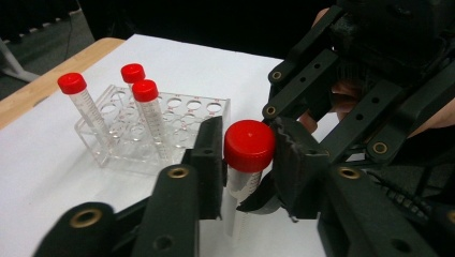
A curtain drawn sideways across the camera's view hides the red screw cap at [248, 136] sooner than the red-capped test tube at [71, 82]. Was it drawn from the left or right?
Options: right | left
right
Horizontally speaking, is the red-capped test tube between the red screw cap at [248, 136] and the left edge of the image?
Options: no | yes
yes
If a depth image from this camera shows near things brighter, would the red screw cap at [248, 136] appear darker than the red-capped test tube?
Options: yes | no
no
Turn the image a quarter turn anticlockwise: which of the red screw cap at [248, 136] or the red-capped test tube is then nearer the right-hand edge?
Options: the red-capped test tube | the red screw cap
the red screw cap
